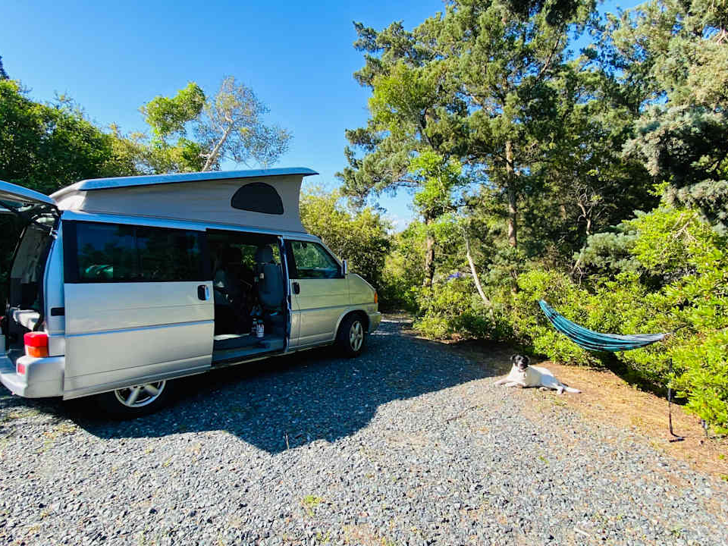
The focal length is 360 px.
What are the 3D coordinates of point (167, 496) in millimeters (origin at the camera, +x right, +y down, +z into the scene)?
(-1346, 1532, 2467)

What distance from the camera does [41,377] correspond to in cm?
284

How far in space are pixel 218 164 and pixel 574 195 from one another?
16.6 meters

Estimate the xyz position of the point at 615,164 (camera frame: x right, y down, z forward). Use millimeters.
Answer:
(8081, -3504, 11635)

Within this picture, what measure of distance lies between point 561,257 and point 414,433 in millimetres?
9944

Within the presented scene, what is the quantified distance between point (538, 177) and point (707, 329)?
7828 mm

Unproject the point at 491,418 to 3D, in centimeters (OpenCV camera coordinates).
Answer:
(137, 157, 388)

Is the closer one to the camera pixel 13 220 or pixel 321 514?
pixel 321 514

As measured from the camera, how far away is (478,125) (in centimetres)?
1018

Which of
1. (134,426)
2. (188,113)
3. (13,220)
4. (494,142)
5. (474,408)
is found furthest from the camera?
(188,113)

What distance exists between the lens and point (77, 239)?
3094mm

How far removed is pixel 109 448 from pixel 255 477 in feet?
4.58

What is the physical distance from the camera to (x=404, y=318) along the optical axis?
37.1ft

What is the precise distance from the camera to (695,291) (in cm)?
383

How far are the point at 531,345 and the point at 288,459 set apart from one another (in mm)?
5555

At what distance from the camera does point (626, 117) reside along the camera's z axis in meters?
11.2

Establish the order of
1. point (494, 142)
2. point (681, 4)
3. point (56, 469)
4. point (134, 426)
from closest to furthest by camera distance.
point (56, 469) < point (134, 426) < point (681, 4) < point (494, 142)

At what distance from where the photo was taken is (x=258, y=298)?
18.0 feet

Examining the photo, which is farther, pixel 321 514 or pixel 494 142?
pixel 494 142

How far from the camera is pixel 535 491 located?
261 centimetres

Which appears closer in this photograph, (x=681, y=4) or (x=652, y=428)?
(x=652, y=428)

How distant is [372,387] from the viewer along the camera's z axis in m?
4.67

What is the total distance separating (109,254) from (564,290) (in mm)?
6926
